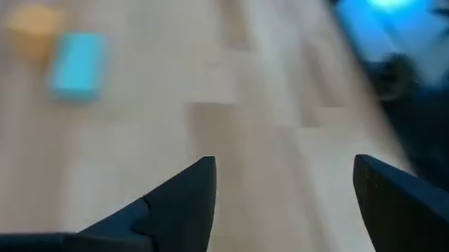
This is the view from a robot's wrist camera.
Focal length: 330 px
Operator: Based on this wrist cam shot, is the block @ (75, 80) left of where the TCP is now?
Options: Yes | No
Robot: Yes
Operator: What's the camera depth reading for the block @ (75, 80)?
Options: 0.247 meters | 0.406 meters
Robot: 0.247 meters
